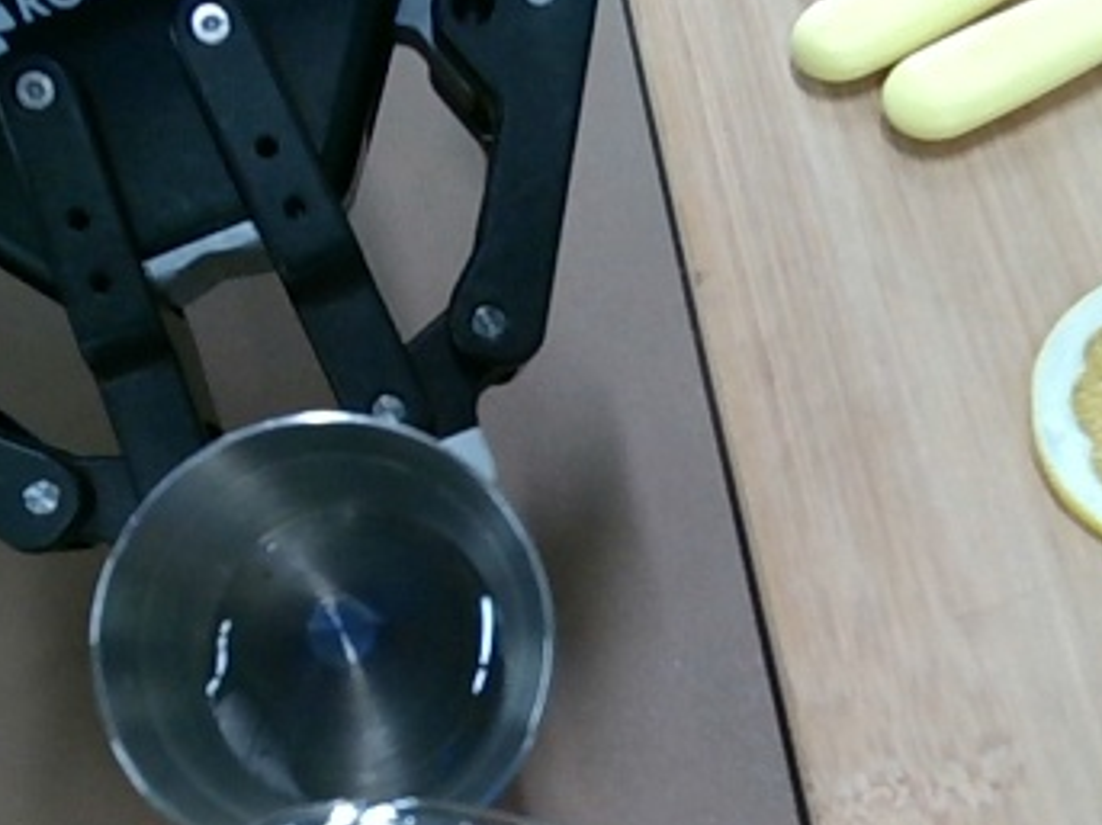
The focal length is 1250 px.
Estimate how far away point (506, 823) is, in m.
0.172
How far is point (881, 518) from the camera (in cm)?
22.7
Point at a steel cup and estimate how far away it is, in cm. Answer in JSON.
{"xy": [316, 653], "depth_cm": 15.9}
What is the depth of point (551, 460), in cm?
27.0
